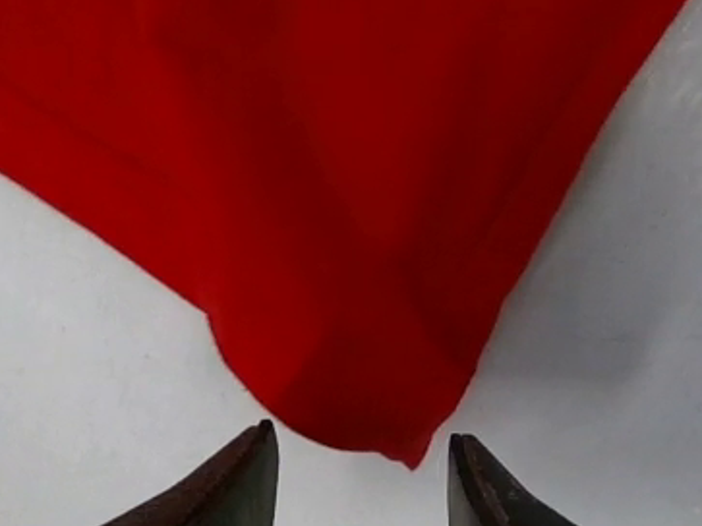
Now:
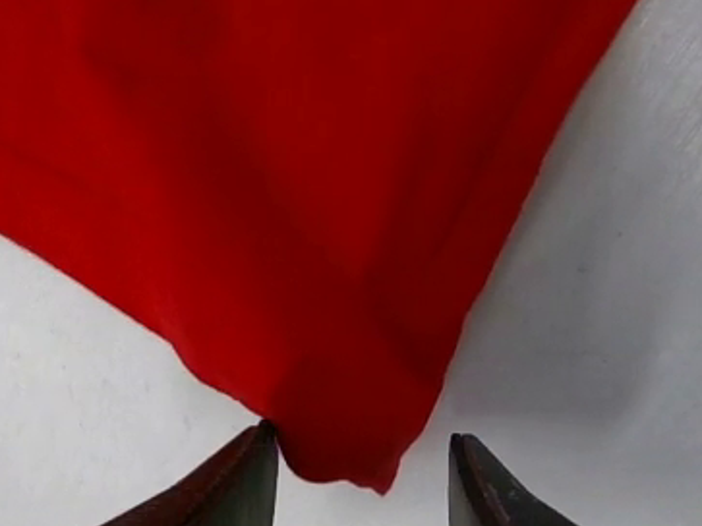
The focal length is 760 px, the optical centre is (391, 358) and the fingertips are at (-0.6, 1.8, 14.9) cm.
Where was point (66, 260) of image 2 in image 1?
[118, 237]
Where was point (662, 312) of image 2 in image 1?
[689, 302]
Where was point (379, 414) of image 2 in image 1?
[414, 392]
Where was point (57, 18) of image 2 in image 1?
[128, 4]
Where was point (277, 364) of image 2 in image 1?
[310, 346]
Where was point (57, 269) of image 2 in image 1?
[108, 245]
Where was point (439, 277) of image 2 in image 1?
[480, 263]
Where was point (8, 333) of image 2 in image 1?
[55, 306]
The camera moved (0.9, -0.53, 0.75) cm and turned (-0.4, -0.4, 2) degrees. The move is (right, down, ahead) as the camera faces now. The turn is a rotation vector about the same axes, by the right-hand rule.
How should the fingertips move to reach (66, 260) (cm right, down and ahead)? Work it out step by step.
Same point in image 1: (118, 237)
Lens distortion: small
With the camera's turn undone = (118, 237) rotated by (0.4, 0.4, -2) degrees = (120, 241)
Shift in x = 120 - 66 = 54 px
Pixels from centre = 120 - 391 = -271 px
Depth = (focal length * move right - pixels from centre * move ahead) / shift = (760 * 0.9 - (-271) * 0.75) / 54 = (684 - (-203.25)) / 54 = 887.25 / 54 = 16.4 cm
Right of the camera = (x - centre x) * depth / focal length = (66 - 391) * 16.4 / 760 = -7.0 cm
Down from the camera = (y - centre y) * depth / focal length = (260 - 358) * 16.4 / 760 = -2.1 cm
Offset = (right, down, depth) - fingertips = (-7.0, -2.1, 16.4) - (-0.6, 1.8, 14.9) = (-6.4, -3.9, 1.5) cm
Would closing now pinch that exact spot? no
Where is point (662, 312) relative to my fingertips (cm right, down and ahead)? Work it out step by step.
Same point in image 1: (689, 302)
Lens distortion: small
With the camera's turn undone = (689, 302) rotated by (0.4, 0.4, -2) degrees = (693, 286)
Shift in x = 693 - 662 = 31 px
Pixels from centre = 693 - 391 = 302 px
Depth = (focal length * move right - pixels from centre * move ahead) / shift = (760 * 0.9 - 302 * 0.75) / 31 = (684 - 226.5) / 31 = 457.5 / 31 = 14.8 cm
Right of the camera = (x - centre x) * depth / focal length = (662 - 391) * 14.8 / 760 = 5.3 cm
Down from the camera = (y - centre y) * depth / focal length = (312 - 358) * 14.8 / 760 = -0.9 cm
Offset = (right, down, depth) - fingertips = (5.3, -0.9, 14.8) - (-0.6, 1.8, 14.9) = (5.9, -2.7, -0.1) cm
Would closing now pinch that exact spot? no
